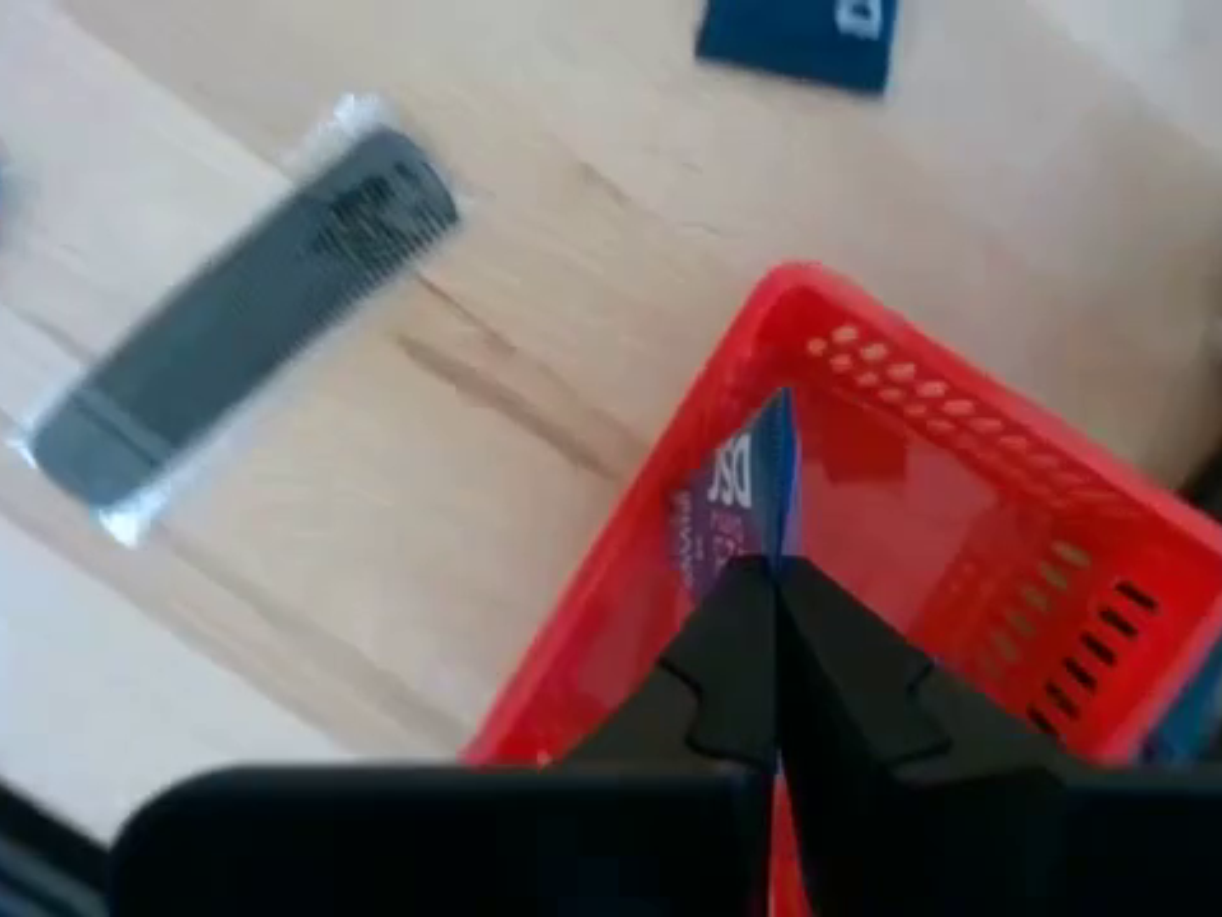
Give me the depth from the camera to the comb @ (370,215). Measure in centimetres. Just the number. 20.3
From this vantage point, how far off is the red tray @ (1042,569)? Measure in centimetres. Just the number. 21.2
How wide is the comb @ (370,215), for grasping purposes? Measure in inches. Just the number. 1.2
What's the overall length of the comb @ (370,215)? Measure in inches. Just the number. 5.1
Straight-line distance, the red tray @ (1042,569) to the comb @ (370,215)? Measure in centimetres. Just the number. 19.1
